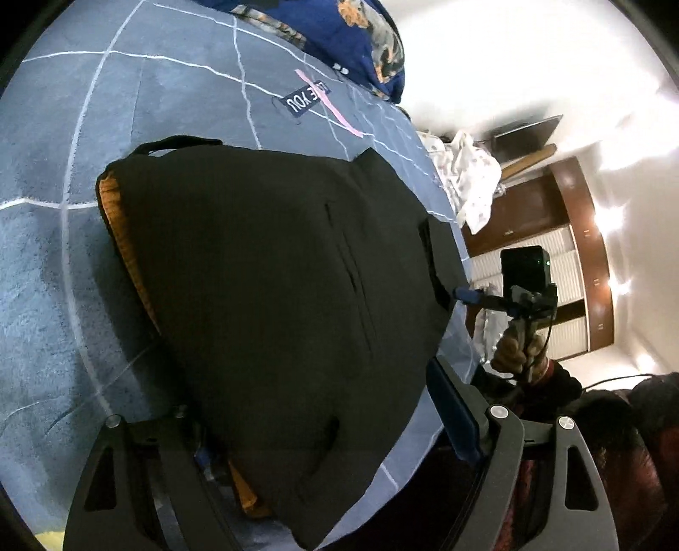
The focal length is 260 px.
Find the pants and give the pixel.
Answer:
(276,296)

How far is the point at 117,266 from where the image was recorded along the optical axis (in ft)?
0.249

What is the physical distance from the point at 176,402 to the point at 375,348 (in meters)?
0.123

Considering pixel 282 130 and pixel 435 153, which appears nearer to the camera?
pixel 282 130

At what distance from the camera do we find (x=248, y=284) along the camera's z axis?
0.323 ft

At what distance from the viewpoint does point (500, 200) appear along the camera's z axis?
12.298ft

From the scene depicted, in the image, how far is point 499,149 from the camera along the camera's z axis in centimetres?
143.9

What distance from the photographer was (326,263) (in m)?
0.137

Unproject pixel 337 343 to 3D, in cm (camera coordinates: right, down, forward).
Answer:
(-0.1, 3.0, 13.4)

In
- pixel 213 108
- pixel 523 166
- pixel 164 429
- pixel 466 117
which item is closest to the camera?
pixel 164 429

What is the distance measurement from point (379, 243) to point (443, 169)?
1.224 metres

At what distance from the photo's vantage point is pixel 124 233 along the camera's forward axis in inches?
2.68

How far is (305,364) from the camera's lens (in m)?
0.113

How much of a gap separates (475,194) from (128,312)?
142.5 cm

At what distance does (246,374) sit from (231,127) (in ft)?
0.523

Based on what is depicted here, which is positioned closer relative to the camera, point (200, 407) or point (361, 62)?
point (200, 407)

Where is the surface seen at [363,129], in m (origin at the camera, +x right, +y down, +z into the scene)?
(0.037, -0.239, 0.347)

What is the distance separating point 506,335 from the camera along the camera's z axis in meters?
0.338
